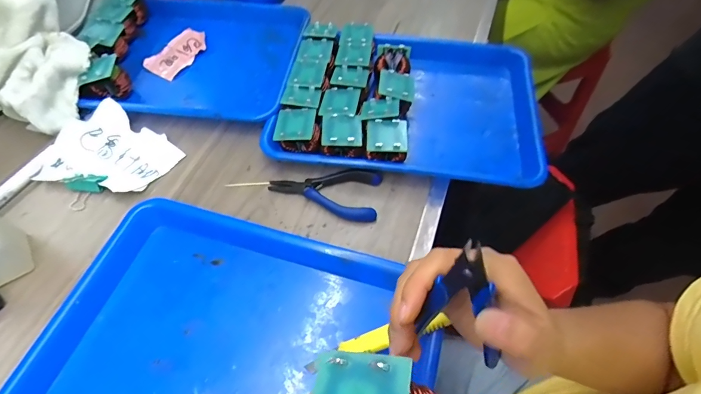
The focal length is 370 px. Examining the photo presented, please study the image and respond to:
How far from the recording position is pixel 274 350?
0.339m

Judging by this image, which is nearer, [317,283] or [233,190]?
[317,283]

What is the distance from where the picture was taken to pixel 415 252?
392 mm

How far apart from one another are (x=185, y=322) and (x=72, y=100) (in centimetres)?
34.0

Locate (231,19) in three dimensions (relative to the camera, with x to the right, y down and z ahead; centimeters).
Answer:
(-20.0, -29.7, 62.2)

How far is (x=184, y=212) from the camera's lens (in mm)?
388

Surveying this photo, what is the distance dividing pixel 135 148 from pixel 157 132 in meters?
0.034

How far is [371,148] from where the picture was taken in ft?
1.344

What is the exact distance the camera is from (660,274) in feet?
2.720

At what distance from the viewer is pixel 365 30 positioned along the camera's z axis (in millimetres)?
533

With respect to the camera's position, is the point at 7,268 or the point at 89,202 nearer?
the point at 7,268

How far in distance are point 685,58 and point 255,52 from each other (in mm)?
623

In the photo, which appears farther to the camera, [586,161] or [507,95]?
[586,161]

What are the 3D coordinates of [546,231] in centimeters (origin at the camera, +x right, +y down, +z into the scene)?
(35.6, 6.2, 67.4)

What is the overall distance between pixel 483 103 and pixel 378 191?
0.215m

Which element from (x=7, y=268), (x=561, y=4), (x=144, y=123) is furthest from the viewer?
(x=561, y=4)

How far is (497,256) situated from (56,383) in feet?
1.228

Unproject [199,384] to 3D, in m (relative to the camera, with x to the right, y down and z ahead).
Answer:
(-0.132, 0.164, 0.324)

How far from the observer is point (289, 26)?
1.983 ft

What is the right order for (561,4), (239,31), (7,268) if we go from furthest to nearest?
(561,4), (239,31), (7,268)

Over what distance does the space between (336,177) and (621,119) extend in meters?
0.550

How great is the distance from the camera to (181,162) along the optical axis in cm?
46.3

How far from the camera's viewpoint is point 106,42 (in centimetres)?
53.2
